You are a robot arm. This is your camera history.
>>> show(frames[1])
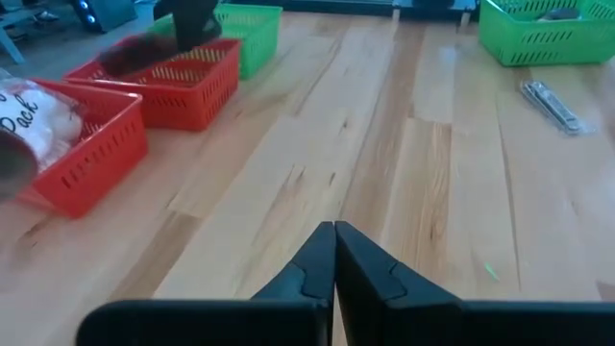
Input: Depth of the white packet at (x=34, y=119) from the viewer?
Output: 25.9 centimetres
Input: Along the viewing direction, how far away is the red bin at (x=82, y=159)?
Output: 22.6 centimetres
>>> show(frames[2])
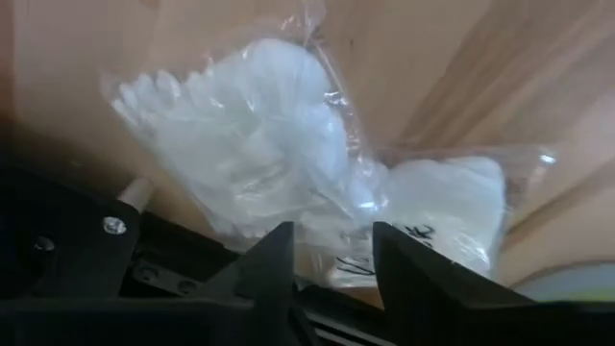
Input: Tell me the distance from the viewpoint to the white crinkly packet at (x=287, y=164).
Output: 11.5 centimetres
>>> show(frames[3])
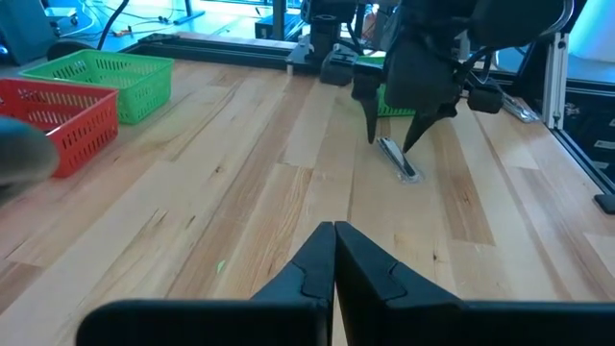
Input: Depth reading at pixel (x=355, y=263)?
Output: 7.6 centimetres
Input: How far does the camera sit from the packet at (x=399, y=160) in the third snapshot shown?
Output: 36.3 centimetres
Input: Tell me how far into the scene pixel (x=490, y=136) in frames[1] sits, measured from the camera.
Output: 29.3 centimetres
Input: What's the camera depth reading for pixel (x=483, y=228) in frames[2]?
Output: 12.8 centimetres
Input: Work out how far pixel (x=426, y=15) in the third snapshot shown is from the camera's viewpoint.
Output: 26.5 centimetres
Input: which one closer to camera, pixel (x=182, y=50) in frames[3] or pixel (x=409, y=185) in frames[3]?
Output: pixel (x=409, y=185) in frames[3]
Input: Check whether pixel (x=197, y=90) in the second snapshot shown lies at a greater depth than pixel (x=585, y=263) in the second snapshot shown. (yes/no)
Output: no
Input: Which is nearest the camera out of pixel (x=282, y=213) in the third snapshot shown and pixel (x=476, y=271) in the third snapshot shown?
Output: pixel (x=476, y=271) in the third snapshot shown
